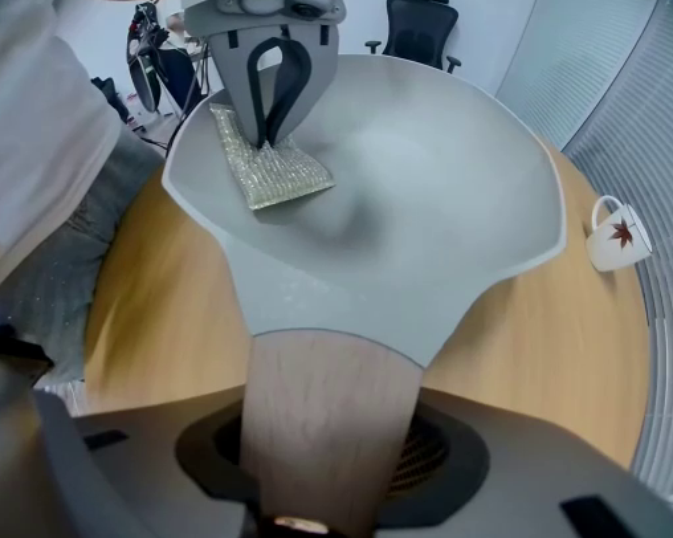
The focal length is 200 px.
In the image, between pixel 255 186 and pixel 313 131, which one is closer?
pixel 255 186

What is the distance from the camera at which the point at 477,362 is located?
0.141 metres

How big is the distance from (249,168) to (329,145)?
0.369ft

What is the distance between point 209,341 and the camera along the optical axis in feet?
0.503

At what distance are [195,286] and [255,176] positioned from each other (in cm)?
12.1

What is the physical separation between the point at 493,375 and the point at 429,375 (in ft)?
0.211

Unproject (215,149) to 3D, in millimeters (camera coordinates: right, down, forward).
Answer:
(-103, -105, 144)

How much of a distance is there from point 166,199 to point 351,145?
262mm

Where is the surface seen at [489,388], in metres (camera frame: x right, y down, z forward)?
(0.134, 0.102, 0.132)

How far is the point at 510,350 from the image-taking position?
5.65 inches

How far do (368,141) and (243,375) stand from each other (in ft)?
0.906

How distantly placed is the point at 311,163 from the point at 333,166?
0.038 meters

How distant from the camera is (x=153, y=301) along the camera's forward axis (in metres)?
0.171

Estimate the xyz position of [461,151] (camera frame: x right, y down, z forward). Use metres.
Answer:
(0.137, -0.131, 0.184)

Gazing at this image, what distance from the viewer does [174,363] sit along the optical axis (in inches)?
5.71

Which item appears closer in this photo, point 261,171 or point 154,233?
point 261,171

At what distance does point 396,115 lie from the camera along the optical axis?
0.209 m

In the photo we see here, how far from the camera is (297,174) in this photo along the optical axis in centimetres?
16.3

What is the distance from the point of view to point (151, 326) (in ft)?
0.524

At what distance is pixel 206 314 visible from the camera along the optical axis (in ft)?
0.534

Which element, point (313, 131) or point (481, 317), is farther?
point (313, 131)
